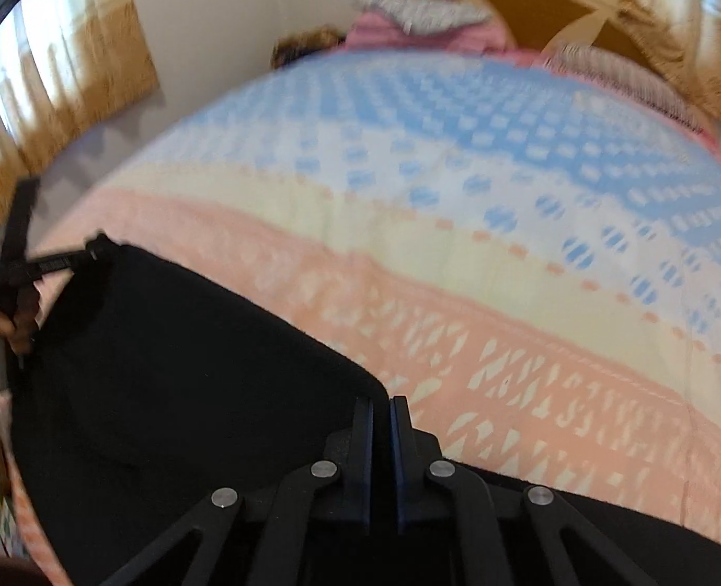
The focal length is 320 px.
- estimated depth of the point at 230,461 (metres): 0.139
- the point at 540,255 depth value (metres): 0.222
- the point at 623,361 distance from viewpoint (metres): 0.155
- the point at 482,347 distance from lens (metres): 0.180
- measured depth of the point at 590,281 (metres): 0.200
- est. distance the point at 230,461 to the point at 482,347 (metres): 0.155
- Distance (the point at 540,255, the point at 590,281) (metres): 0.045
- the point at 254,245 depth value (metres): 0.272
